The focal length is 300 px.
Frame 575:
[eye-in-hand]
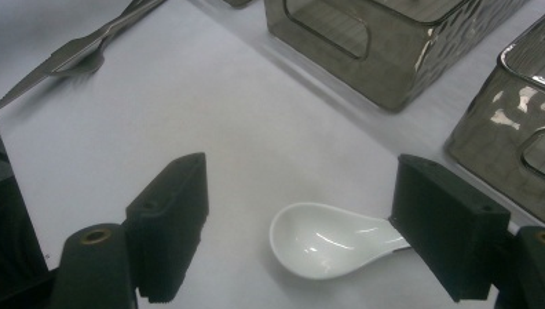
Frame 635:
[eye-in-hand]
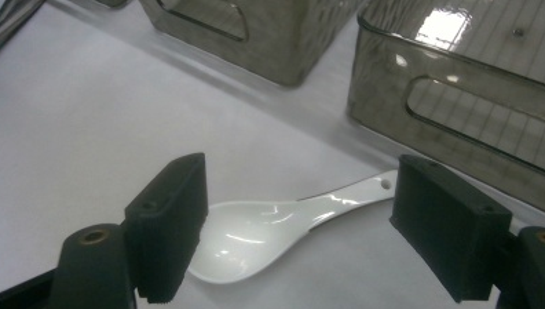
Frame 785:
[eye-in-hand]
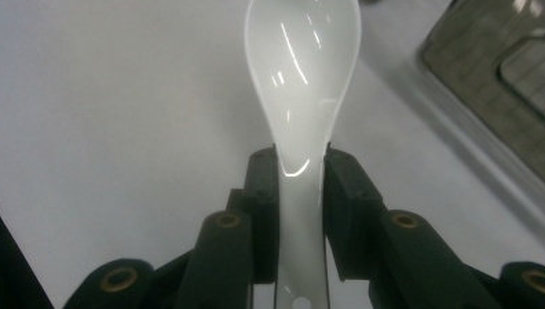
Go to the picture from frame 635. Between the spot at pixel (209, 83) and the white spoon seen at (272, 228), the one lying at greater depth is the spot at pixel (209, 83).
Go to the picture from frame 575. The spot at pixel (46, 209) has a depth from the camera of twenty-one centimetres.
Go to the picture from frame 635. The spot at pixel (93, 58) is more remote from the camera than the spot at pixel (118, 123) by three centimetres.
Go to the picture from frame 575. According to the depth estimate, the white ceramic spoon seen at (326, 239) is eighteen centimetres from the camera.
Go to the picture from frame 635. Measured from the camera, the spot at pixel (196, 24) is twenty-one centimetres away.
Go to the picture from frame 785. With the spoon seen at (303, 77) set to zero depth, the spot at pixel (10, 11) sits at eleven centimetres.
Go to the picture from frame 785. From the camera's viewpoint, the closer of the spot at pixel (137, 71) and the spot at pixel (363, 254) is the spot at pixel (363, 254).
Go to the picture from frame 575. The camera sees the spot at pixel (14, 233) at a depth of twenty-six centimetres.
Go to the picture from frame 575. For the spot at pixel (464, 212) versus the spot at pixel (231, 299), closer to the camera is the spot at pixel (464, 212).
